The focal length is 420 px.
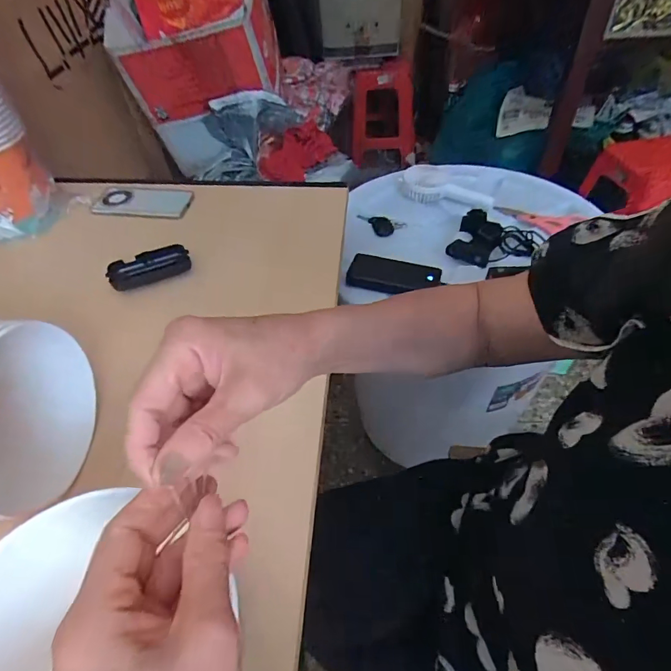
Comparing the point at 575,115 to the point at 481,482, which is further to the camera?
the point at 575,115

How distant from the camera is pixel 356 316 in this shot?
299 millimetres

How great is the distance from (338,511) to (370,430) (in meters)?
0.734

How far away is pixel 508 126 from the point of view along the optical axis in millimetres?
1875

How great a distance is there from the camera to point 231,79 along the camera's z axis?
1112mm

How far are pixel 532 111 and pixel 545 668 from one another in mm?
2204

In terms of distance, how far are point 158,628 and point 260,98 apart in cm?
124.6

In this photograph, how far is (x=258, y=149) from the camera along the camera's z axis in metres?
1.242

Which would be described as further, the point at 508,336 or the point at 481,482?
the point at 481,482

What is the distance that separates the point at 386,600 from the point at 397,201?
0.757 metres

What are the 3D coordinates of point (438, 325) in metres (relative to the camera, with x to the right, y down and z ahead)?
(0.089, -0.009, 0.357)

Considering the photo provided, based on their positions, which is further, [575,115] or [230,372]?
[575,115]

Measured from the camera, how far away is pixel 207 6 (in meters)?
1.119

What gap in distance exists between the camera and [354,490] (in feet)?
1.645

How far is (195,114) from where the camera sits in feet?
3.859

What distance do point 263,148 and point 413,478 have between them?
3.398ft

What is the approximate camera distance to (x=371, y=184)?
962 mm

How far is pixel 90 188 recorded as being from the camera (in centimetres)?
76.4

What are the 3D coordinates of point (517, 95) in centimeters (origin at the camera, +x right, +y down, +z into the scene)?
(85.9, -113.2, 196.1)

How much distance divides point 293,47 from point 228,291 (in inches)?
81.72

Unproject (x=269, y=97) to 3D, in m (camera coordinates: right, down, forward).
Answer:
(-0.186, -0.666, 1.162)

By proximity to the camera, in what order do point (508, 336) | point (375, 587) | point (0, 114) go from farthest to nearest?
point (0, 114) → point (375, 587) → point (508, 336)

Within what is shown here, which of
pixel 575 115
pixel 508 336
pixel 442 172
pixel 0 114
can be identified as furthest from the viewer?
pixel 575 115
